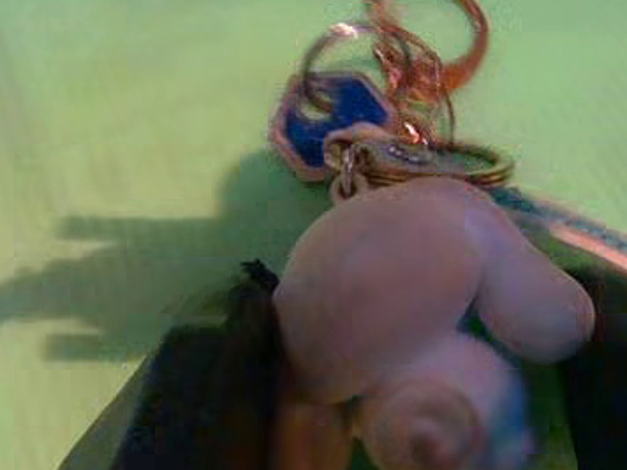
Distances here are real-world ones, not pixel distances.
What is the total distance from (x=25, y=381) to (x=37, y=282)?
16 mm

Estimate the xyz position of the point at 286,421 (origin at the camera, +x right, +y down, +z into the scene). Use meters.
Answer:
(-0.003, 0.024, 0.093)

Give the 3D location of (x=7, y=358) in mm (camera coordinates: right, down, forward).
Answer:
(-46, 19, 112)

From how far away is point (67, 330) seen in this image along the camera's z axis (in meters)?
0.114

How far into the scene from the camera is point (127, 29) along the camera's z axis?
141 millimetres

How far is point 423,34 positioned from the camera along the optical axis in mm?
139

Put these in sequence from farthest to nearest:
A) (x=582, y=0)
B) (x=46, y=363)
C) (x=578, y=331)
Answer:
(x=582, y=0), (x=46, y=363), (x=578, y=331)

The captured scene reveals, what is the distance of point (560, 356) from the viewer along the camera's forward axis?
0.087 m

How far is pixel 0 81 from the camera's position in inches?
5.33

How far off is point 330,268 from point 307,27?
6.8 cm

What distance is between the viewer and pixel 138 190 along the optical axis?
0.125 m

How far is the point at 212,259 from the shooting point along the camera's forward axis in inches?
4.69

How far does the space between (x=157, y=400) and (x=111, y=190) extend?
2.44 inches

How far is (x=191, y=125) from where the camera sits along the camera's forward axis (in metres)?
0.130

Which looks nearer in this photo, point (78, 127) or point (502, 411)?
point (502, 411)

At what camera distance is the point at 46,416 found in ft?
0.354

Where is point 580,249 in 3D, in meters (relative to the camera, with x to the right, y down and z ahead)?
(0.042, 0.002, 0.111)

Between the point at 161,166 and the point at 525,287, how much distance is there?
69mm

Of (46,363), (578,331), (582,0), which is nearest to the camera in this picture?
(578,331)

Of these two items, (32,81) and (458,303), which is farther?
(32,81)

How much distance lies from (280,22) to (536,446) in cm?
9.2

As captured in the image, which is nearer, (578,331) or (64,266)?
(578,331)
